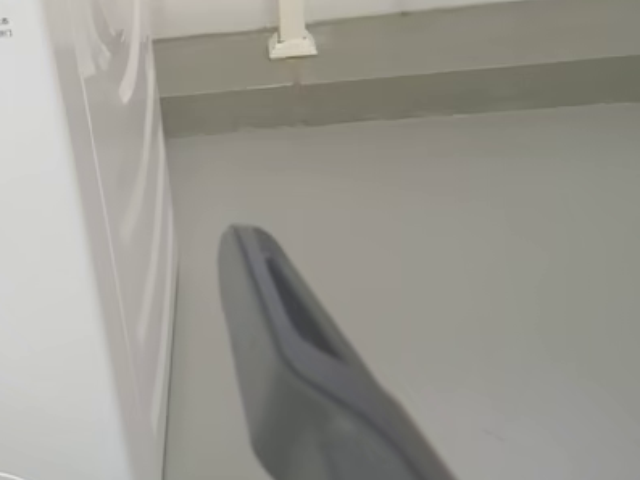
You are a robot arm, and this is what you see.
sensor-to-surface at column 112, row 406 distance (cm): 48.9
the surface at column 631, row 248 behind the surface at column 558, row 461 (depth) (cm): 22.6
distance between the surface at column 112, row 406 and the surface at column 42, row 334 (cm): 6.7
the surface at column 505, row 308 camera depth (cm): 87.2
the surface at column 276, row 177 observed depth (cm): 107.6
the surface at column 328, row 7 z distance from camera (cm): 131.2
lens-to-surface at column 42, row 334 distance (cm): 45.3
